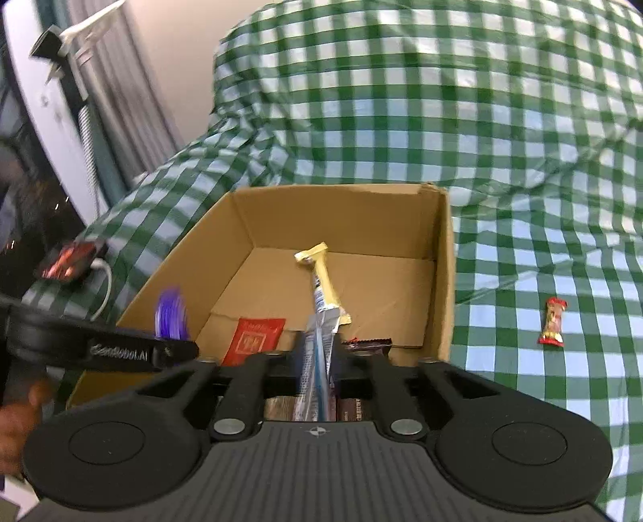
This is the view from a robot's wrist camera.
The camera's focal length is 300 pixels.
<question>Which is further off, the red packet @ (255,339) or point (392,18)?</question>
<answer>The more distant is point (392,18).</answer>
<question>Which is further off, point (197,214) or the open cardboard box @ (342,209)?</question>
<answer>The more distant is point (197,214).</answer>
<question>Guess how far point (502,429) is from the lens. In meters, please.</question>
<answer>Maybe 0.048m.</answer>
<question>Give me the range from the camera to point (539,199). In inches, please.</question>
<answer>Point (539,199) sits about 14.9in away.</answer>
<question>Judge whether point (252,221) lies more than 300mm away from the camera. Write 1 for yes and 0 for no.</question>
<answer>1</answer>
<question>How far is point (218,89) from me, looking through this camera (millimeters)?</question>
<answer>It's roughly 549mm from the lens.</answer>
